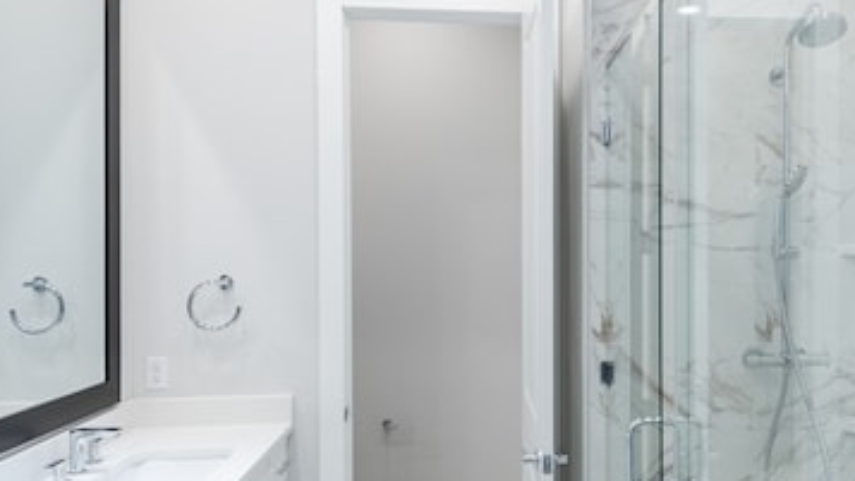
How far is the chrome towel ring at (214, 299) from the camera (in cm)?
257.8
